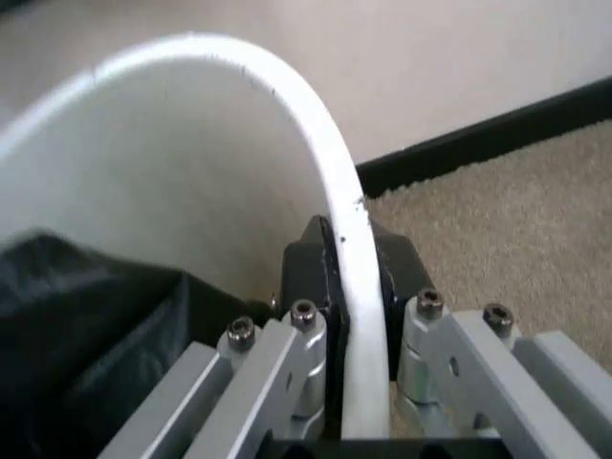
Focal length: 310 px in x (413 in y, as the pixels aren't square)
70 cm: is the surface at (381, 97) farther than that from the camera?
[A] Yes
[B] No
B
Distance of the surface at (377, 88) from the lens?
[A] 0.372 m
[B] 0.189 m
A
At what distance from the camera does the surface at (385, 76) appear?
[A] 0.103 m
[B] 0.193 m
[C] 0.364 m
C
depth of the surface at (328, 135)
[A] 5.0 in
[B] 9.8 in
A
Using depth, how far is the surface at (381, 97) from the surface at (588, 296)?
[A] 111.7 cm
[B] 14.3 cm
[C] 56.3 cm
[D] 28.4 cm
D
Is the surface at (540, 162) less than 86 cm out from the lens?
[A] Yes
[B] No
A
